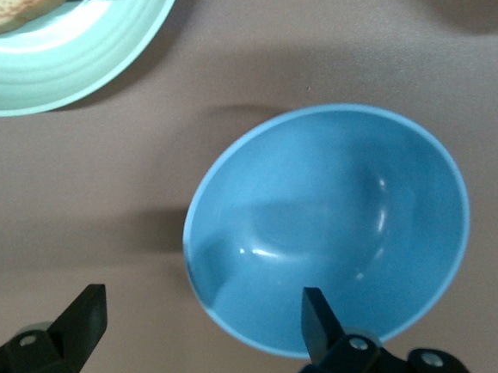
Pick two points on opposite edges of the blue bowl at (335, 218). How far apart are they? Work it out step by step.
Physical size ≈ 13.3 cm
Opposite edges: (184, 257), (468, 200)
Size in pixels = √((468 − 184)² + (257 − 200)²) = 290 px
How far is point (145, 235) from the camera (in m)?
0.215
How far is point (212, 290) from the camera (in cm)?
17.4
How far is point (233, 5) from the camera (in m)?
0.174
